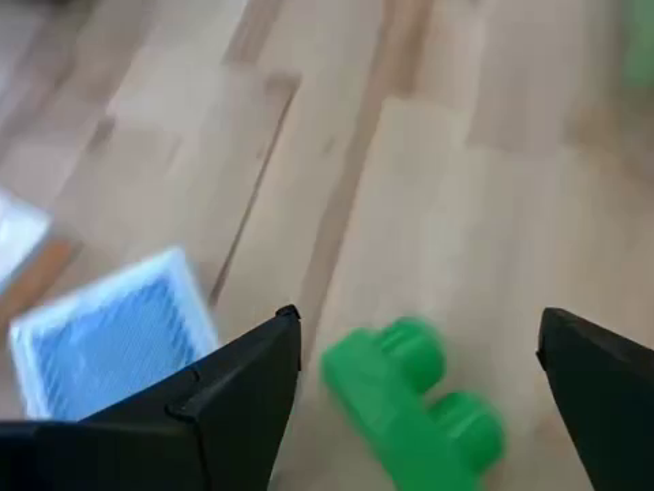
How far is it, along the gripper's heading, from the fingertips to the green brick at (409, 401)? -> 0.7 inches
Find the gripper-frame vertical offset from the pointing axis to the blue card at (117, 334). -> 1.1 inches down
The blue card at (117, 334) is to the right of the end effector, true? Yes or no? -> no
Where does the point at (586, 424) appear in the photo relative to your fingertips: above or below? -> below
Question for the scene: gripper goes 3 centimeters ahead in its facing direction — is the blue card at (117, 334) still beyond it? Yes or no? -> yes
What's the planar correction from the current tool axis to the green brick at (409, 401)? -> 0.1 inches left / 1.4 inches down
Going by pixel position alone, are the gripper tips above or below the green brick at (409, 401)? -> above
